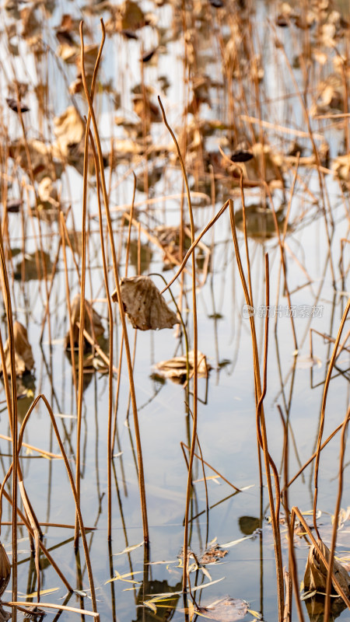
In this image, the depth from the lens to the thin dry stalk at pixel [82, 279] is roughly 5.5 feet.
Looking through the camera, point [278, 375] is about 8.2 feet away.
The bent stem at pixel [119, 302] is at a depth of 5.5 feet.
